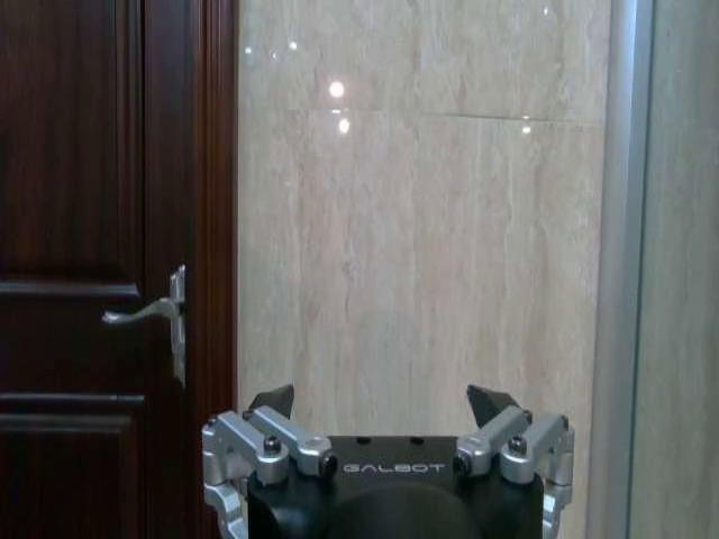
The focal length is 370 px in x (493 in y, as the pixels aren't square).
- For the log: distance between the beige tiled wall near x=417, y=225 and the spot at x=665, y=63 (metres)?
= 0.328
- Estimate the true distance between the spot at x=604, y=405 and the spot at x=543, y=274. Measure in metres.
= 0.156
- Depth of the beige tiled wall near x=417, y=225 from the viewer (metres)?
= 0.490
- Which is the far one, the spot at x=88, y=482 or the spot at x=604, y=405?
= spot at x=88, y=482
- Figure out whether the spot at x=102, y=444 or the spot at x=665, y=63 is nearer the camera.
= spot at x=665, y=63
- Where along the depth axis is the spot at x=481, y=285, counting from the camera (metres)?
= 0.494
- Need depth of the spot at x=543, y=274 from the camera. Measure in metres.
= 0.492
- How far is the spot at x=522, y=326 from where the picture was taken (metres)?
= 0.498
